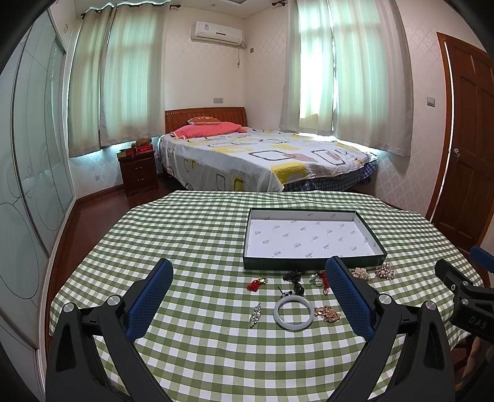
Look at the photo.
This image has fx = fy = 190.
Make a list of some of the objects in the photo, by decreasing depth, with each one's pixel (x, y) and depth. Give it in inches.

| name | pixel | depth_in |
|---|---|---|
| light green curtain | [290, 117] | 85.8 |
| pink pillow | [189, 131] | 82.0 |
| brown wooden nightstand | [139, 172] | 76.1 |
| bed | [254, 160] | 35.8 |
| green open box | [284, 239] | 18.3 |
| black cord necklace | [294, 277] | 13.6 |
| red beaded pendant | [254, 286] | 12.9 |
| silver brooch | [254, 318] | 10.8 |
| gold jewelry piece | [328, 314] | 10.4 |
| white jade bangle | [291, 327] | 9.8 |
| bed | [210, 337] | 9.3 |

